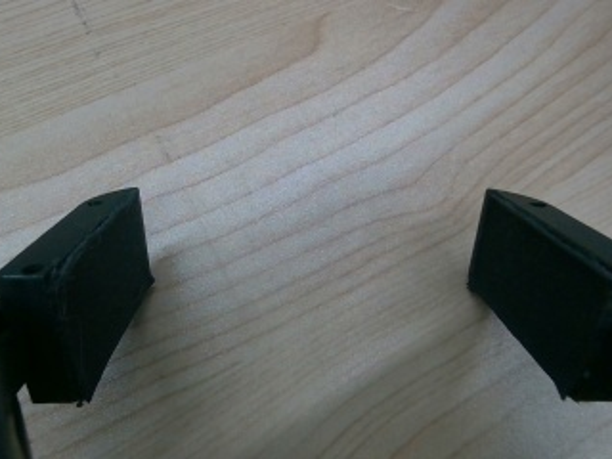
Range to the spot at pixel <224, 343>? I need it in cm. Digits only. 9.6
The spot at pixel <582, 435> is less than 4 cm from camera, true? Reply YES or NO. NO.
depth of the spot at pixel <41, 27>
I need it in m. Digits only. 0.132
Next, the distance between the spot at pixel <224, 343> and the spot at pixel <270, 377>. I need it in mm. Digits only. 13
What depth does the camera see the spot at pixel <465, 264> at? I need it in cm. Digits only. 10.9
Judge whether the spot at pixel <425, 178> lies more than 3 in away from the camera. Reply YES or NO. YES.
